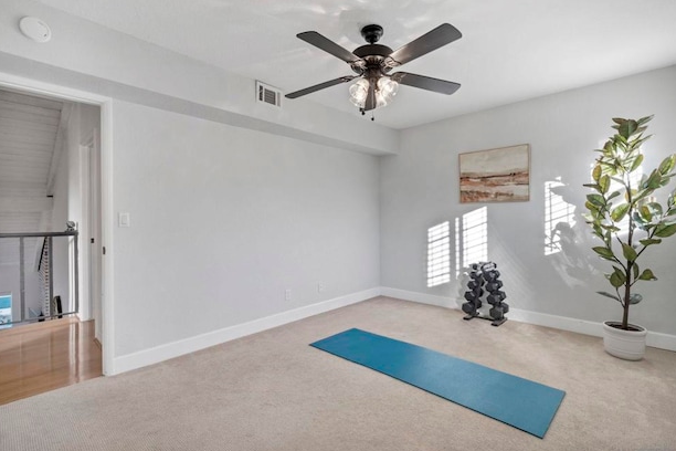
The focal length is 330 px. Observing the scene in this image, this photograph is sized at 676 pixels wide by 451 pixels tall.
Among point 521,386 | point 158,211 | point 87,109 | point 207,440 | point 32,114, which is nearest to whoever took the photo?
point 207,440

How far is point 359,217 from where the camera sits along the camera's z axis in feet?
16.5

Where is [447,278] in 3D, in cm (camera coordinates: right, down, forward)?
(154, 74, 457)

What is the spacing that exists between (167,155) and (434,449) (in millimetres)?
3052

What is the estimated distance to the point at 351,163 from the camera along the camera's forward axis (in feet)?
16.1

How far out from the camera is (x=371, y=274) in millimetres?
5249

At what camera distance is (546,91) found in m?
3.61

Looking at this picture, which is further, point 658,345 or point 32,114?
point 32,114

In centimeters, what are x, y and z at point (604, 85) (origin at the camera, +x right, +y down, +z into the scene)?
(277, -145, 338)

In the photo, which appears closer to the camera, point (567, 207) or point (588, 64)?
point (588, 64)

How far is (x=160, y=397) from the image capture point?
2313mm

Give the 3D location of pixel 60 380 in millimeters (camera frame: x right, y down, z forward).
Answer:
(-2185, 1220, 2562)

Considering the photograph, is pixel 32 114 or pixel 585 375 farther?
pixel 32 114

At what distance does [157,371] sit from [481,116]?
4542 mm

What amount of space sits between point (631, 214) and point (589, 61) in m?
1.42

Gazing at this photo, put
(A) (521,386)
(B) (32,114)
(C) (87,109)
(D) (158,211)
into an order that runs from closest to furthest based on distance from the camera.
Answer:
1. (A) (521,386)
2. (D) (158,211)
3. (C) (87,109)
4. (B) (32,114)

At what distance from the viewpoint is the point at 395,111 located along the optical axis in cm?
419

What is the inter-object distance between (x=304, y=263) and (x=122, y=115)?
8.11 ft

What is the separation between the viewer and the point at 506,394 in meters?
2.31

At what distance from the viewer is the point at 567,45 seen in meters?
2.65

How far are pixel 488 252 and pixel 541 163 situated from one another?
1.23 meters

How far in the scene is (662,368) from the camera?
2.68m

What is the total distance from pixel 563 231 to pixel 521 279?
72 centimetres
